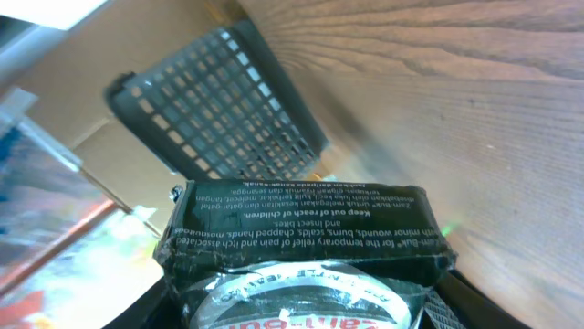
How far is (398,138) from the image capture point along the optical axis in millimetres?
307

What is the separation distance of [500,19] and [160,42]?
0.841m

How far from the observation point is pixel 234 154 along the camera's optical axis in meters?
0.594

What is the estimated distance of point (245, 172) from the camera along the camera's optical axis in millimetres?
618

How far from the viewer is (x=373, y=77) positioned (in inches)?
10.34

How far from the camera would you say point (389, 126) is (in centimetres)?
30.8

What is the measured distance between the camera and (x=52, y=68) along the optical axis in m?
0.768

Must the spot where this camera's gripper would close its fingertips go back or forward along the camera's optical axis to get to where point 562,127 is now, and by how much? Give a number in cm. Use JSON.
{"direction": "forward", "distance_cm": 4.0}

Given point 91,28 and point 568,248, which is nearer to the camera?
point 568,248

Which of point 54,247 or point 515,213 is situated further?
point 54,247

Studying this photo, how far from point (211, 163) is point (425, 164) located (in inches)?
16.02

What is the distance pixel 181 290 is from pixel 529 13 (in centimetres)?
15.3

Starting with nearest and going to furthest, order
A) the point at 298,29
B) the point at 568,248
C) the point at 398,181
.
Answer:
the point at 568,248
the point at 298,29
the point at 398,181

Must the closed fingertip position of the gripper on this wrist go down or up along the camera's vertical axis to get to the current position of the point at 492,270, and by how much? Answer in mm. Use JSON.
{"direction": "down", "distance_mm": 88}

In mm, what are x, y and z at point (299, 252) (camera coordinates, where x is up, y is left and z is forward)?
(-18, -2, 61)

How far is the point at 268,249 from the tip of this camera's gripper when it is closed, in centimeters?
3.7

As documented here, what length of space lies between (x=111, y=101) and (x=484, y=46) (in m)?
0.510

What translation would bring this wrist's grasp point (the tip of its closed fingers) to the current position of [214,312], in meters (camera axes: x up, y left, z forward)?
(0.000, 0.017, -0.026)

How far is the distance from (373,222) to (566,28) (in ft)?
0.360

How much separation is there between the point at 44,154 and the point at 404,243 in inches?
41.74

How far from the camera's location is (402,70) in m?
0.216

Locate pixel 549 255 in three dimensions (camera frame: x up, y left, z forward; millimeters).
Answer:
(-67, -189, 213)

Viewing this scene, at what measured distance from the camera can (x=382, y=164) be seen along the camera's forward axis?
41.8cm

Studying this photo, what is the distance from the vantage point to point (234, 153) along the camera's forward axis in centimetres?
59.4

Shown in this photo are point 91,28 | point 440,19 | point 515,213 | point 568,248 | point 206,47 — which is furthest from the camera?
point 91,28

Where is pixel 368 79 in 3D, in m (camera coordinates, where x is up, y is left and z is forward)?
(0.078, -0.073, 0.275)

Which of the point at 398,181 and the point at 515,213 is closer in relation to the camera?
the point at 515,213
